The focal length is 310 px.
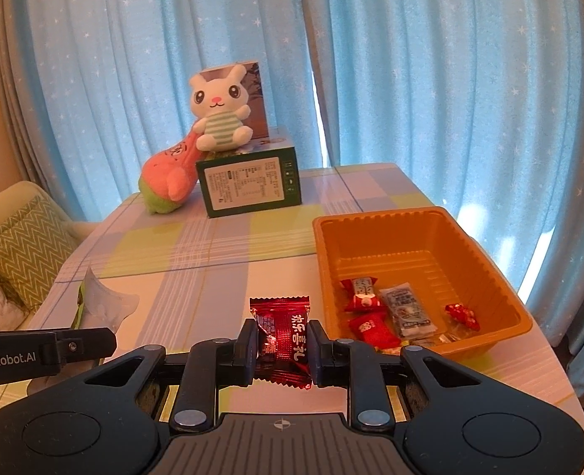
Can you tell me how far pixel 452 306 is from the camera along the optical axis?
13.49 inches

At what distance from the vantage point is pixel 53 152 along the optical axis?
117.2 centimetres

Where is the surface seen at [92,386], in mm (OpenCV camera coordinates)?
(-48, 35, 58)

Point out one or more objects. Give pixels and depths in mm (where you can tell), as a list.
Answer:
- orange tray [487,256]
- table [216,252]: 548 mm
- red candy [283,342]: 135 mm

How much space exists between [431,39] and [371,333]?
79.7cm

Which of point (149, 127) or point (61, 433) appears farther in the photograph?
point (149, 127)

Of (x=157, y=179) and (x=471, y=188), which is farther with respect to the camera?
(x=471, y=188)

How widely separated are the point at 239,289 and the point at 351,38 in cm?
75.0

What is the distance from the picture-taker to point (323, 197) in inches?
27.28

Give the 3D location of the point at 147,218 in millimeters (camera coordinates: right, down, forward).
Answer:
(-353, -49, 714)

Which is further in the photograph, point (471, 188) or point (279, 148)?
point (471, 188)

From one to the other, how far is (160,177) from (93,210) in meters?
0.920

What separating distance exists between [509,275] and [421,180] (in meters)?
0.491

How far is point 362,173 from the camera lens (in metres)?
0.798

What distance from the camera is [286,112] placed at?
83.1cm

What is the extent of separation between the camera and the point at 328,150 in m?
0.879

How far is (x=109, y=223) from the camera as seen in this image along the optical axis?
2.363ft

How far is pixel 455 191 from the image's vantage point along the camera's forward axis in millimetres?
884
